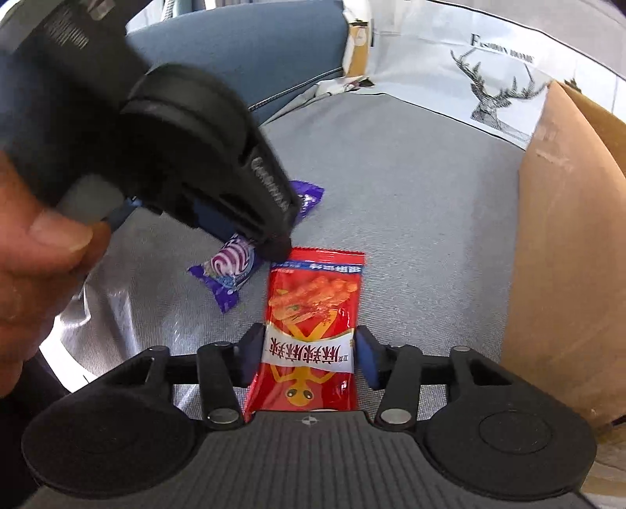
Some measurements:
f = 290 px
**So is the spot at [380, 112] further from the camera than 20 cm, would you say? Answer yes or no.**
yes

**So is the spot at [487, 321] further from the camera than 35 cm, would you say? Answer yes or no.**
no

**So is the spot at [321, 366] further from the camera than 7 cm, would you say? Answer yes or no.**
yes

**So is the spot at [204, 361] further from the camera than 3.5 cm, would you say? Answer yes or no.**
yes

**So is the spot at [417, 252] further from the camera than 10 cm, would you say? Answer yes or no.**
yes

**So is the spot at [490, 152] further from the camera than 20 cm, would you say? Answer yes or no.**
yes

